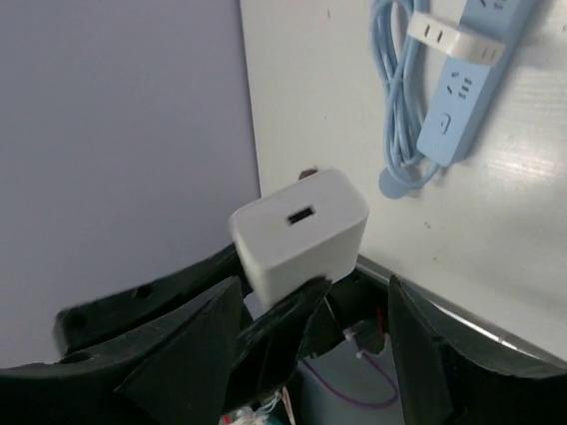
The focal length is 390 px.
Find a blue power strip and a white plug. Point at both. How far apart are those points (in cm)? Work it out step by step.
Blue power strip: at (457, 109), depth ≈ 34.7 cm
White plug: at (462, 44), depth ≈ 27.0 cm
Difference in the image plane ≈ 3.0 cm
Depth difference = 34.7 - 27.0 = 7.7 cm
Straight-line distance = √(difference in the image plane² + depth difference²) = √(3.0² + 7.7²) = 8.3 cm
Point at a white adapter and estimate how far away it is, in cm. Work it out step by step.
Location: (297, 234)
Edges: (242, 265), (368, 207)
Apparent size = √((368 - 242)² + (265 - 207)²) = 139 px
Actual size ≈ 5.8 cm
Distance from the camera = focal length × actual size / apparent size = 390 × 5.8 / 139 = 16.3 cm
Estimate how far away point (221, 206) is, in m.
0.717
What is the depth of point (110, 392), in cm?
6.1
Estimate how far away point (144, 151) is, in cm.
60.5
